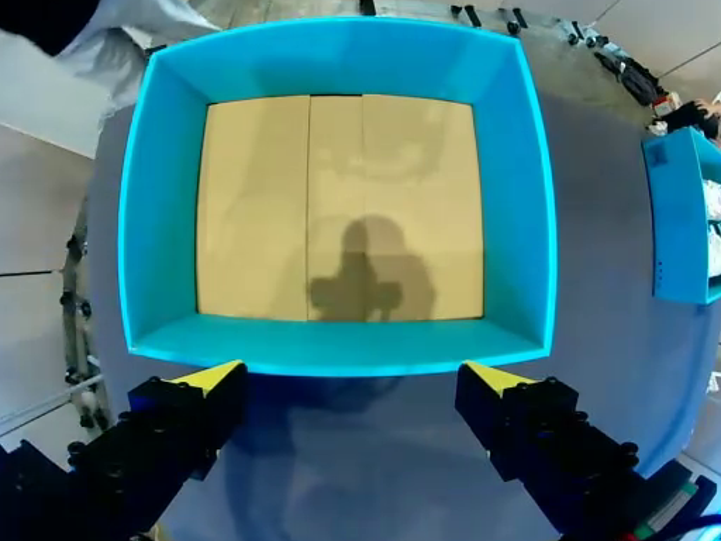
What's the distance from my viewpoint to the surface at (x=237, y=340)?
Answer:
25.5 cm.
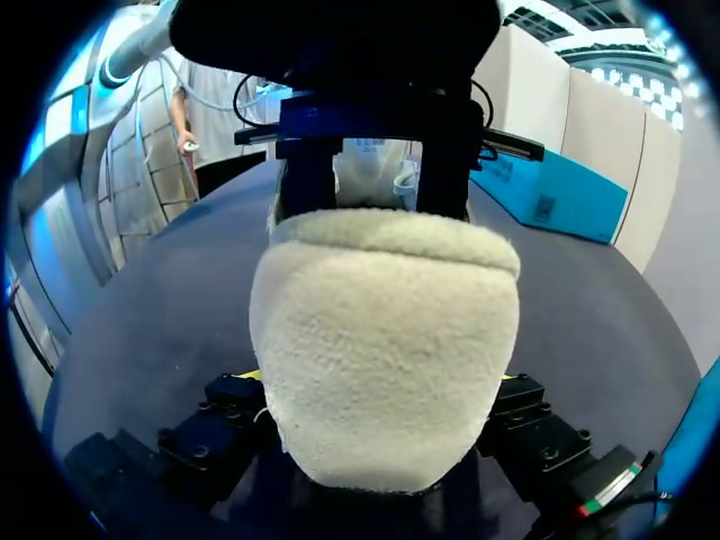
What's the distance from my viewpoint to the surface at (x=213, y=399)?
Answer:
5.8 cm.
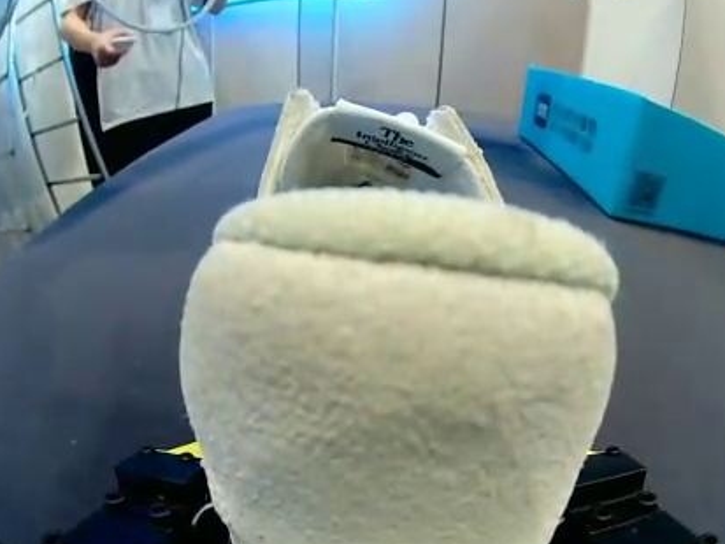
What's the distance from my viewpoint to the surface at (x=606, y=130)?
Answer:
33.1 cm.
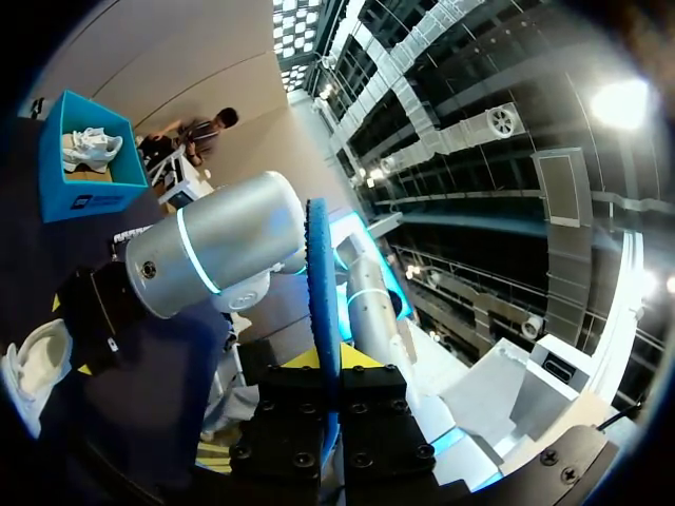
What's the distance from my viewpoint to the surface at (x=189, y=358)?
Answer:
54.3 cm.
